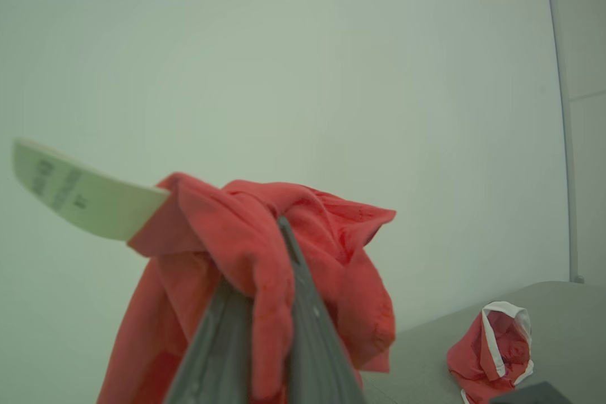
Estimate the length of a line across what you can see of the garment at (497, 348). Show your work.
True size ≈ 16.7 cm
Edge pixels: (451, 372), (531, 332)
Size in pixels = sqrt((531 - 451)^2 + (372 - 332)^2) = 89 px
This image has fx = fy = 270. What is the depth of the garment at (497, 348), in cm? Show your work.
Distance = focal length * true size / size in pixels = 270 * 16.7 / 89 = 50.7 cm
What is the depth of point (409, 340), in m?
0.75
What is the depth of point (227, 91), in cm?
62.1
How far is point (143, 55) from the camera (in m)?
0.55
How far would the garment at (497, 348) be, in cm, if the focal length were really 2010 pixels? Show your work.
Distance = focal length * true size / size in pixels = 2010 * 16.7 / 89 = 377.2 cm
